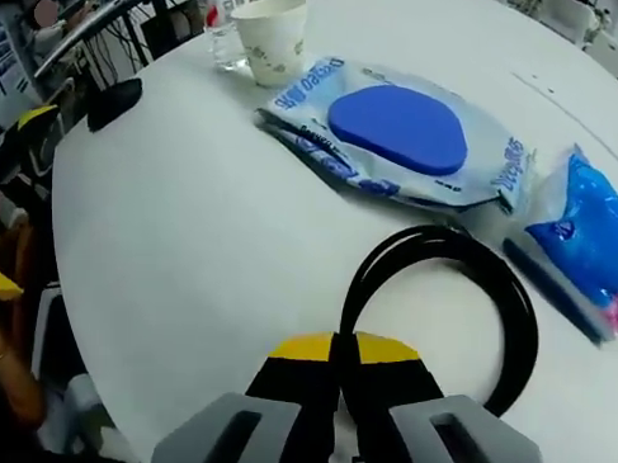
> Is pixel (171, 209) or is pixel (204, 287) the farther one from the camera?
Pixel (171, 209).
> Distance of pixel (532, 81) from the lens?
23.7 cm.
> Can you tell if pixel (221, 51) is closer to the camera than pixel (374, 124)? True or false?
False.
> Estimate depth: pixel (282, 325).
14.8 cm.
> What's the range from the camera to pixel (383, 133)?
17.8 cm.
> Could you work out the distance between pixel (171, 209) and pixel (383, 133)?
17.2 cm.
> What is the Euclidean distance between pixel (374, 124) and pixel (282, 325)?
15.2 cm.
